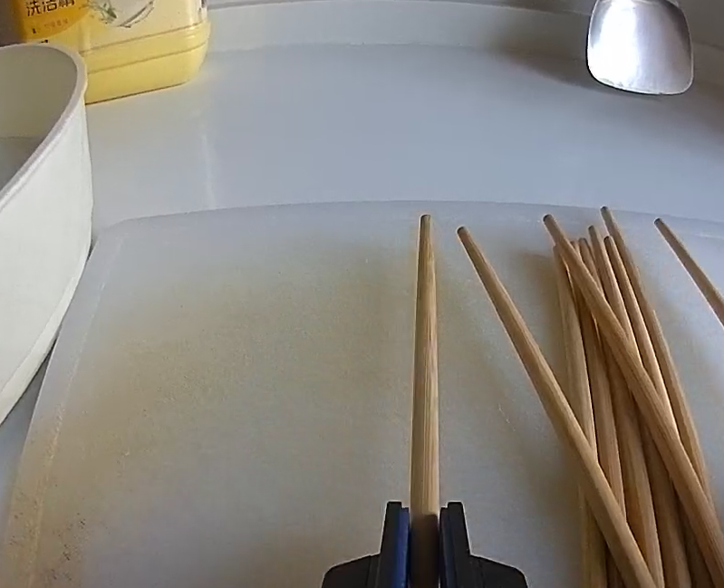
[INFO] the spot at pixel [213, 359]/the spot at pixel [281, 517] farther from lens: the spot at pixel [213, 359]
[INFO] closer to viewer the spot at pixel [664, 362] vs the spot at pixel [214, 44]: the spot at pixel [664, 362]
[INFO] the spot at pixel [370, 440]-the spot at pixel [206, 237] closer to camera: the spot at pixel [370, 440]
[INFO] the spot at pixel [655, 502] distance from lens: 13.1 centimeters
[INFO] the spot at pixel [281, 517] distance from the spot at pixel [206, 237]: 12.5 centimeters
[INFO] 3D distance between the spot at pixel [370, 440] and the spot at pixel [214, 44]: 37.3 centimeters
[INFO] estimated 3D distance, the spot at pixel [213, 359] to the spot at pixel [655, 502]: 14.3 centimeters
